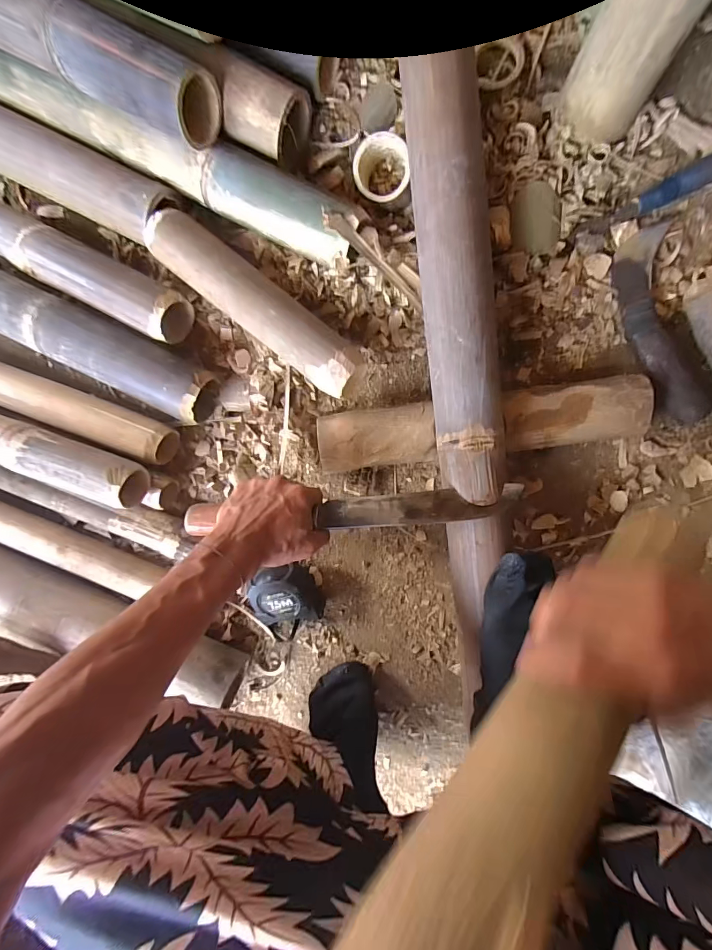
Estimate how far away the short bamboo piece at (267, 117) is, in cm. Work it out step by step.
Endpoints: (223, 49), (302, 170)
Physical span ≈ 15.7 cm
Span in the image = √((302 − 223)² + (170 − 49)²) = 145 px
Focal length ≈ 400 px
Depth = focal length × physical span / span in the image = 400 × 15.7 / 145 = 43.3 cm
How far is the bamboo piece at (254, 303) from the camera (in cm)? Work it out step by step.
Endpoints: (148, 220), (359, 388)
Physical span ≈ 30.8 cm
Span in the image = √((359 − 148)² + (388 − 220)²) = 270 px
Depth = focal length × physical span / span in the image = 400 × 30.8 / 270 = 45.6 cm
